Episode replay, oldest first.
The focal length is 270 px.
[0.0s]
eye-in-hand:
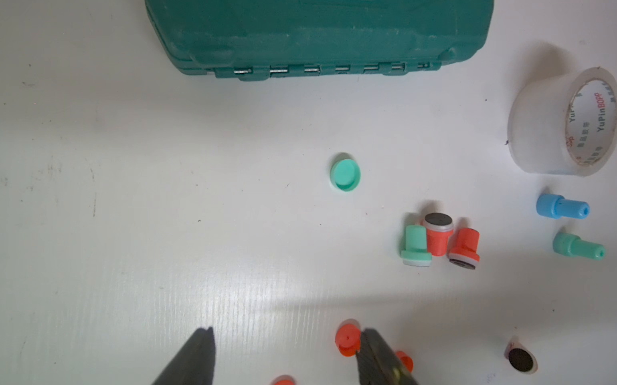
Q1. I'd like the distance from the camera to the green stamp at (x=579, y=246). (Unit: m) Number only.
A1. 0.342

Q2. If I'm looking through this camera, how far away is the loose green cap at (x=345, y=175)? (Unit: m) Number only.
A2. 0.240

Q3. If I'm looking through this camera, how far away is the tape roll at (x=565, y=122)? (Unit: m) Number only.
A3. 0.271

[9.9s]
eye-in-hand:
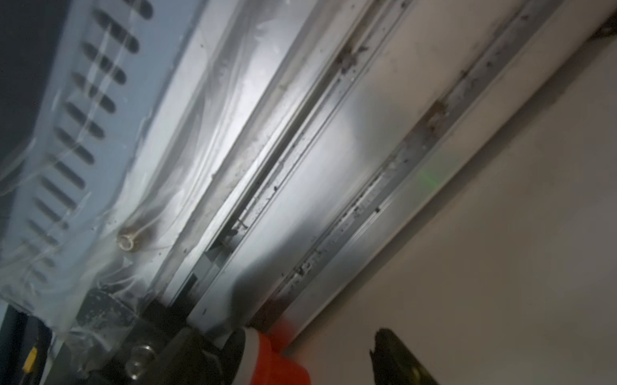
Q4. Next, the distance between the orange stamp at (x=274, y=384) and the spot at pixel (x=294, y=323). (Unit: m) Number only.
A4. 0.021

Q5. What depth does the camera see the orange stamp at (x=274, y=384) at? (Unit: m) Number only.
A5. 0.097

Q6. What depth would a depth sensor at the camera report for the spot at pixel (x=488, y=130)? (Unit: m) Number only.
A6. 0.083

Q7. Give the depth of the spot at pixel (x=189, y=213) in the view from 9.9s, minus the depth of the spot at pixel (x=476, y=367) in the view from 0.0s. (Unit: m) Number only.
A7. -0.236

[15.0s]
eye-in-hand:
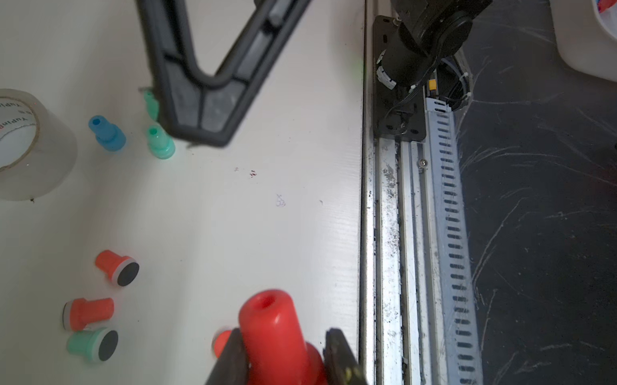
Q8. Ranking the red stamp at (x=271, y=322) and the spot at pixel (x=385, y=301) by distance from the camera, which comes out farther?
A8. spot at pixel (x=385, y=301)

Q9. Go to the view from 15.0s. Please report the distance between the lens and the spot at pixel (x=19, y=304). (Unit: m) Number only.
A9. 0.234

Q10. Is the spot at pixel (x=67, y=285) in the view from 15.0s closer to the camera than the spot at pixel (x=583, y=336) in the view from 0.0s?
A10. Yes.

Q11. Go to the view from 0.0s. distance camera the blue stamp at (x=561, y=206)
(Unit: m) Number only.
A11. 0.325

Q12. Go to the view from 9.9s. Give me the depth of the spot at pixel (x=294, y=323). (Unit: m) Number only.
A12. 0.110

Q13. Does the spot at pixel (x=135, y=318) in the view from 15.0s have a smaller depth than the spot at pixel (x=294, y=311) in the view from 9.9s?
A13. No.

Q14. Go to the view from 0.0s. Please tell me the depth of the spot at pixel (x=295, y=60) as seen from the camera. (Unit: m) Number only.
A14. 0.177

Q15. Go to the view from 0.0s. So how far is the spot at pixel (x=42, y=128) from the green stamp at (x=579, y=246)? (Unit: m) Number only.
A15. 0.530

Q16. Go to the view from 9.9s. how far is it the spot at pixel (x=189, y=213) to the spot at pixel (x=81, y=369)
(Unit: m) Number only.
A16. 0.076

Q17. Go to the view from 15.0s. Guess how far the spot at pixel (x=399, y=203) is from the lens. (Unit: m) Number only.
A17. 0.348

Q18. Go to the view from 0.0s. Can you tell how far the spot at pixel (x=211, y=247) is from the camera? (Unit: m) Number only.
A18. 0.206

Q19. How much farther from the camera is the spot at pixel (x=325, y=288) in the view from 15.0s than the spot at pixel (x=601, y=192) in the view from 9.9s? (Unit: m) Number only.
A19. 0.209

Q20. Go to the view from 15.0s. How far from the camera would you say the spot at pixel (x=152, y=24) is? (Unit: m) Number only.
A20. 0.064

